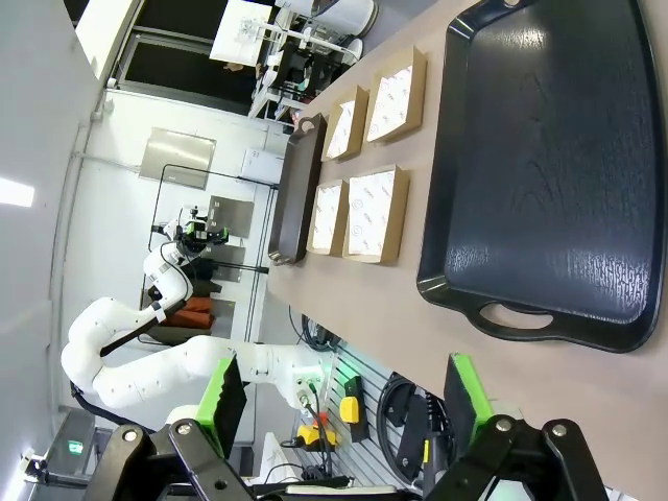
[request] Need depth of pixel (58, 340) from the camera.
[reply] That's 322 centimeters.
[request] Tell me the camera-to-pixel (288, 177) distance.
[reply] The depth is 110 centimeters.
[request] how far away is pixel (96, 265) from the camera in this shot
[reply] Approximately 344 centimeters.
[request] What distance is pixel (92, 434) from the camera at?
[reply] I'd estimate 315 centimeters.
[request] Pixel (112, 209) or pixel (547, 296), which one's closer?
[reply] Pixel (547, 296) is in front.
